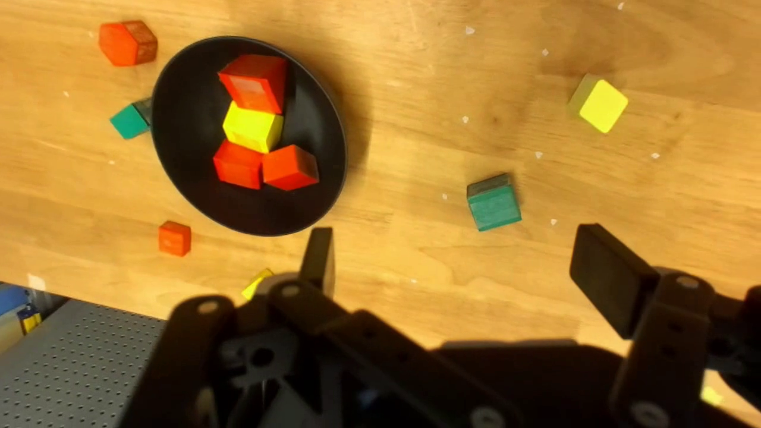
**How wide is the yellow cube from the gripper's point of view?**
4.0 cm

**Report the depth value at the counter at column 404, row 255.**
46.0 cm

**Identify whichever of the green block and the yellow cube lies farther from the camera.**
the green block

